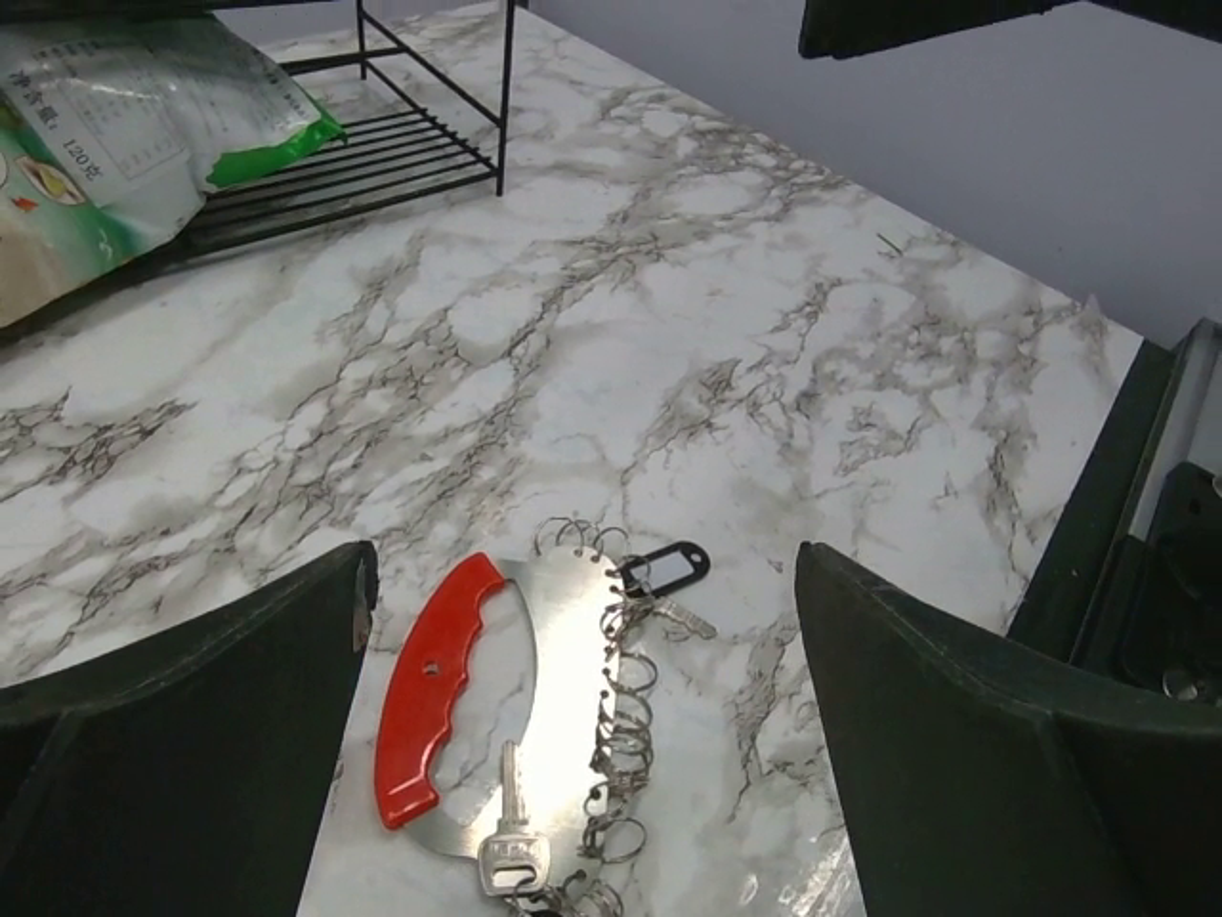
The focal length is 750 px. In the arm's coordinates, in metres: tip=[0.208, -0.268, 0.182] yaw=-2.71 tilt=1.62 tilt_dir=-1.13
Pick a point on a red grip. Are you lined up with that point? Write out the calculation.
Red grip: pixel (430, 669)
Going straight down, the gripper lands at: (518, 830)
Offset right in the image ≈ -0.041 m
Offset up in the image ≈ 0.057 m
Image right, in the arm's axes = (cos(yaw), sin(yaw)) = (cos(-2.71), sin(-2.71)) = (-0.908, -0.418)
Image up, in the arm's axes = (-sin(yaw), cos(yaw)) = (0.418, -0.908)
Move = offset right * image right + offset up * image up = -0.041 * (-0.908, -0.418) + 0.057 * (0.418, -0.908) = (0.061, -0.035) m
New position = tip + move = (0.208, -0.268) + (0.061, -0.035) = (0.269, -0.303) m
Distance to move = sqrt(0.061^2 + (-0.035)^2) = 0.070 m
Lined up (within 0.02 m)? 0.070 >= 0.02, so no
